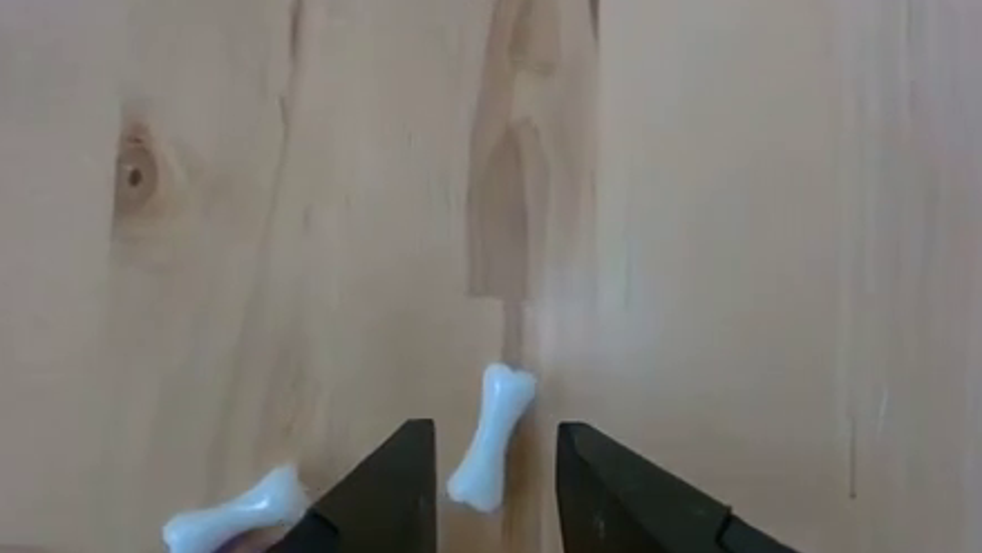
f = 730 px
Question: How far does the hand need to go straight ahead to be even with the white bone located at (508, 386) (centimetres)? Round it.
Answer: roughly 2 cm

